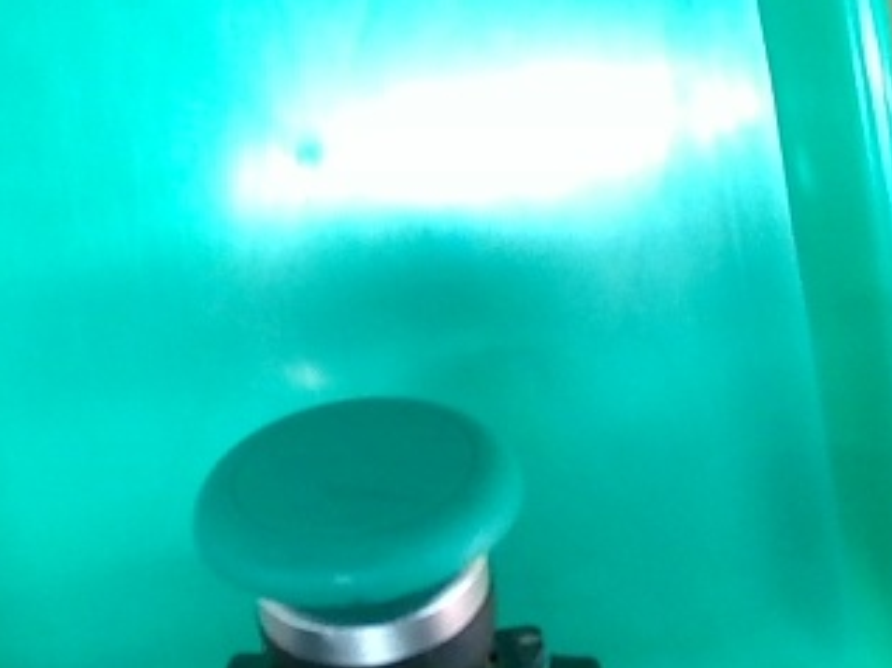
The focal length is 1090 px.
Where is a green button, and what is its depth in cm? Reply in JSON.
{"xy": [363, 503], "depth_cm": 13.2}
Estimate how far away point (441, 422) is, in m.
0.146
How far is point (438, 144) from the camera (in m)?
0.248
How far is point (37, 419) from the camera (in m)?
0.253
